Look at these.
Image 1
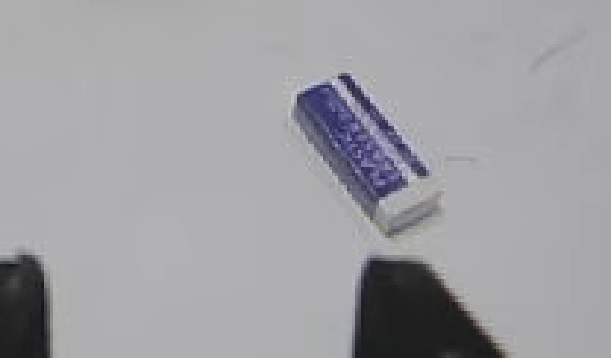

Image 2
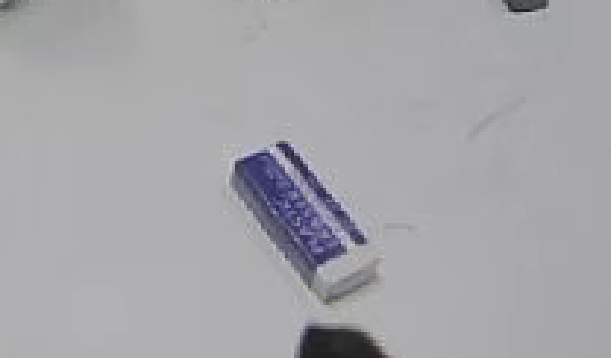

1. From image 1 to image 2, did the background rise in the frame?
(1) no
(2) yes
1
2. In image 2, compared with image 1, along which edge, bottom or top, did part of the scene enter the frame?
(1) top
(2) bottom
1
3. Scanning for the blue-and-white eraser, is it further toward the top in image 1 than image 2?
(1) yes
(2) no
1
